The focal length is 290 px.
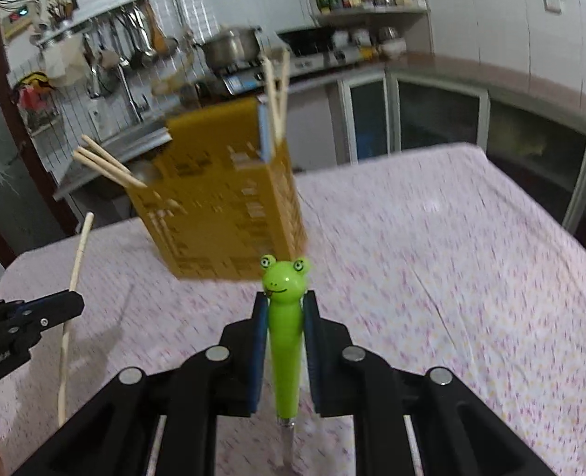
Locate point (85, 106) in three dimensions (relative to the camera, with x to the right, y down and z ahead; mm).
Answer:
(-1020, -633, 1024)

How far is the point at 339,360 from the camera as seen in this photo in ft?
0.256

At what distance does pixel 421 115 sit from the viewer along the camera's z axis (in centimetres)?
121.3

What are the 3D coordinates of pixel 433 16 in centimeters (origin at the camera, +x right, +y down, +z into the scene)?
(88.1, -133.1, 119.8)

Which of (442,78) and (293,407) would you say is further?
(442,78)

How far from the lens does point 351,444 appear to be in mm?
159

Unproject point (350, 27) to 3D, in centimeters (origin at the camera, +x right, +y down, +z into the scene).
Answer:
(38.6, -135.9, 146.9)

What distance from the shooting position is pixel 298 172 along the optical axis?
4.281 ft

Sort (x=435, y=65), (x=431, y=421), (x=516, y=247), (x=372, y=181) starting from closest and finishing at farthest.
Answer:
1. (x=431, y=421)
2. (x=516, y=247)
3. (x=372, y=181)
4. (x=435, y=65)

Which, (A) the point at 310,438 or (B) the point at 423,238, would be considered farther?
(B) the point at 423,238

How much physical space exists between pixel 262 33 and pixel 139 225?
4.788 feet

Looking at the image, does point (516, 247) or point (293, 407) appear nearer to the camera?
point (293, 407)

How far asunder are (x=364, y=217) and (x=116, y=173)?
0.276 meters

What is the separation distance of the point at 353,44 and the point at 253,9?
2.039ft

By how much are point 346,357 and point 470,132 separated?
1304mm

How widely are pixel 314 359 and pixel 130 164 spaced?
103.2cm

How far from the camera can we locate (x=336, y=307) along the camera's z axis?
253mm

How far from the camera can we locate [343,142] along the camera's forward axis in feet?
4.315

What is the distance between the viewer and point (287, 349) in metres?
0.112

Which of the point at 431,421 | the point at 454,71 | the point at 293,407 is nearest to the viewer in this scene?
the point at 431,421

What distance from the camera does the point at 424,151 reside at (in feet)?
1.416

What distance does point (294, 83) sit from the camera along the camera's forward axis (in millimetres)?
1015

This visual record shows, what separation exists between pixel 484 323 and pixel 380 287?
0.346 feet
